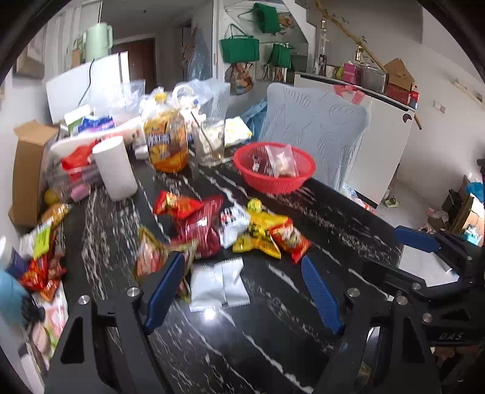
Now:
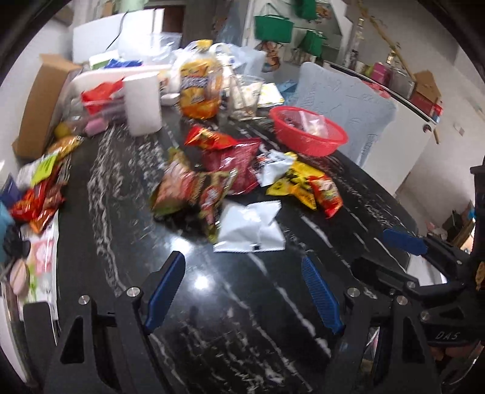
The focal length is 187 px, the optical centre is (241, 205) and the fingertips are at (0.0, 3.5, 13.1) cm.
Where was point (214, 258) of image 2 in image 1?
[190, 316]
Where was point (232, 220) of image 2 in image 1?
[200, 284]
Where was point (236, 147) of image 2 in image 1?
[198, 212]
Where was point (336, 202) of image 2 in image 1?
[300, 247]
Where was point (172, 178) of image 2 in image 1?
[144, 257]
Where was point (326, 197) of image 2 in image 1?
[289, 244]
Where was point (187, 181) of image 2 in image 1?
[155, 260]
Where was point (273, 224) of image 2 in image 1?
[238, 280]
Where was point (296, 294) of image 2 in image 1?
[262, 340]
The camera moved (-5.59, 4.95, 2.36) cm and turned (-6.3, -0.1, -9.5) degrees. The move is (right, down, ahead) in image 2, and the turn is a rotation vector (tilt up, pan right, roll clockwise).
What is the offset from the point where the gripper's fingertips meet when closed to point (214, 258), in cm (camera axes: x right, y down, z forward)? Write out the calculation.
Same point in image 1: (190, 316)
Lens distortion: too large to triangulate
Estimated depth ~ 18.9 cm
Right of the camera ~ -2.9 cm
Down from the camera ~ 5.6 cm
Offset = (right, down, depth) - fingertips = (-2.9, 5.6, 18.9) - (0.0, 3.5, 13.1) = (-2.9, 2.1, 5.8) cm
Would closing now pinch that exact spot? no
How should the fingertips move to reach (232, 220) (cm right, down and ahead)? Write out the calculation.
Same point in image 1: (200, 284)
Lens distortion: too large to triangulate
Estimated depth ~ 20.2 cm
Right of the camera = (x - centre x) * depth / focal length = (232 - 241) * 20.2 / 187 = -1.0 cm
Down from the camera = (y - centre y) * depth / focal length = (220 - 205) * 20.2 / 187 = 1.6 cm
Offset = (right, down, depth) - fingertips = (-1.0, 1.6, 20.2) - (0.0, 3.5, 13.1) = (-1.0, -1.9, 7.1) cm
Would closing now pinch that exact spot? no
